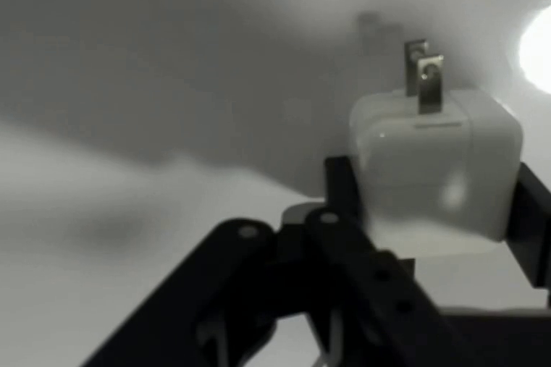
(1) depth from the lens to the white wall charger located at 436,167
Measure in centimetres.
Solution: Approx. 14 cm
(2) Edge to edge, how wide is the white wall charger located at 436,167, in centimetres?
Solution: Approx. 5 cm
